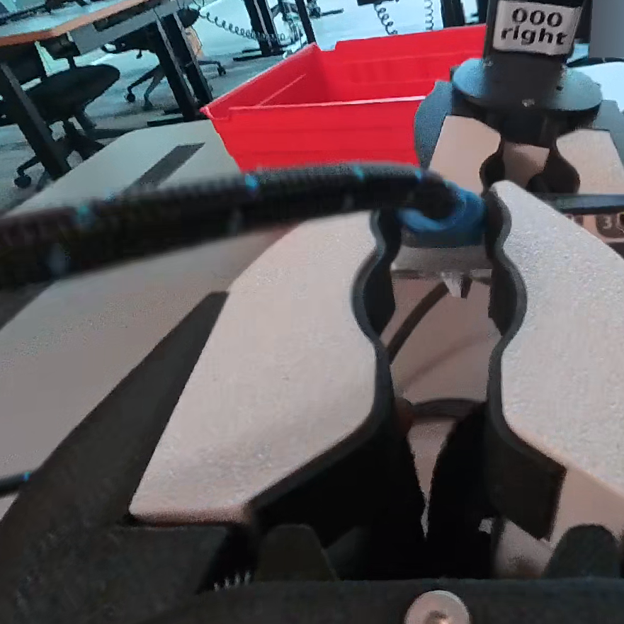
[request] So how far away from us is pixel <546, 401> in this picture? Roughly is fine.
[reply] Roughly 72 mm.
[request] Which is closer to the camera if you compare pixel <285, 317> and pixel <519, 576>?
[reply] Should be pixel <285, 317>.
[request] Is pixel <32, 108> more in the foreground than pixel <377, 455>? Write 1 for yes and 0 for no.
[reply] 0
[request] how far pixel <285, 317> from pixel <224, 513>
Roughly is fine.
[reply] It comes to 32 mm.
[request] Order pixel <566, 263> and pixel <224, 513> by distance to the camera: which is closest?
[reply] Pixel <224, 513> sits closer.
[request] Judging from the image, how far is pixel <566, 263> from pixel <519, 576>? Roughly is fine.
[reply] Estimated: 203 mm.
